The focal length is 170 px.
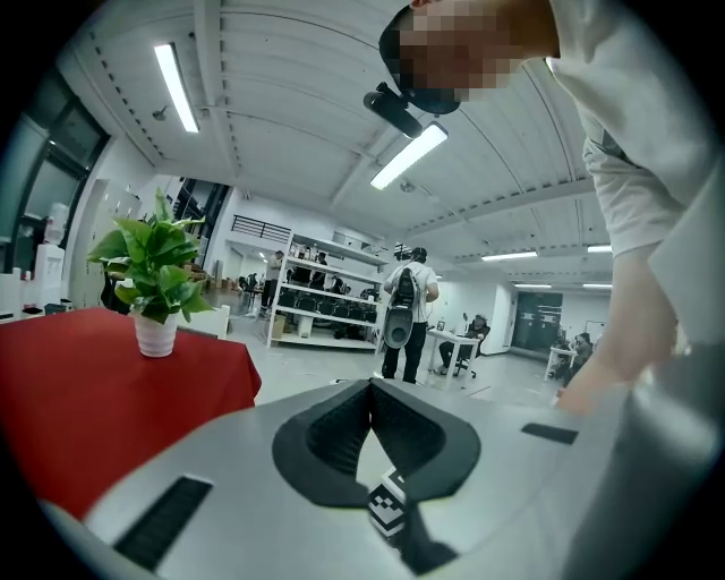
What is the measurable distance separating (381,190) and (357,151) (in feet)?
3.52

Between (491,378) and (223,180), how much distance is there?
620.4 cm

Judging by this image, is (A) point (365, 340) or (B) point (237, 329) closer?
(B) point (237, 329)

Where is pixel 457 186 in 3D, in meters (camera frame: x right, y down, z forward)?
(1.351, -1.581, 2.079)

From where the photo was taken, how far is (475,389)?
215.4 centimetres

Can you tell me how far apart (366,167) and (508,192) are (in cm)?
202.3

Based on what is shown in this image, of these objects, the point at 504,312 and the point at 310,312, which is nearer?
the point at 310,312

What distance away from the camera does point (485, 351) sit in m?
4.45

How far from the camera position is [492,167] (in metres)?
1.51

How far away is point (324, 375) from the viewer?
6.240ft

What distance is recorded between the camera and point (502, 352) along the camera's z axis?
4906 millimetres

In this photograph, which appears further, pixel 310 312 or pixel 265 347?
pixel 310 312

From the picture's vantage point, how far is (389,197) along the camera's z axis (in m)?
2.82

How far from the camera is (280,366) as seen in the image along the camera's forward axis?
185.3cm

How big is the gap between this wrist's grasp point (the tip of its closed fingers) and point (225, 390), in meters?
0.32

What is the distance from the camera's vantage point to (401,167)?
5.254 feet

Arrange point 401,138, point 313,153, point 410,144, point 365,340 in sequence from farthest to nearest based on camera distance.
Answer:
point 365,340
point 313,153
point 401,138
point 410,144

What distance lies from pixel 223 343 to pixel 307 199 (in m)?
3.33

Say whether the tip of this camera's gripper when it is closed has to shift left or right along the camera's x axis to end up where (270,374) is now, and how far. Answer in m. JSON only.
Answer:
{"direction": "left", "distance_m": 1.024}

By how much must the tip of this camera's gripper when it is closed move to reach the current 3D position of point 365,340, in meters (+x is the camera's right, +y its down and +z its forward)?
(0.008, 0.937, 3.472)

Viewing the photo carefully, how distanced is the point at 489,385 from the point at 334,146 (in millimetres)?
4288

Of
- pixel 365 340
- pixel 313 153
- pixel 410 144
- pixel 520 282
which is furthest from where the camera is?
pixel 520 282

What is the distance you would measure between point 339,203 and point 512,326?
6.83m

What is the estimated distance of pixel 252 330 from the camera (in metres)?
2.66

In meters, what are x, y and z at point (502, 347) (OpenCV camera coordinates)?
(4.769, 1.839, 4.844)

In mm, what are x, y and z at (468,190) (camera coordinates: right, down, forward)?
(1542, -1540, 2086)

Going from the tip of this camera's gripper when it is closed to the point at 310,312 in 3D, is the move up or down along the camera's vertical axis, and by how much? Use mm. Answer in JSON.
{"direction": "down", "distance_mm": 240}
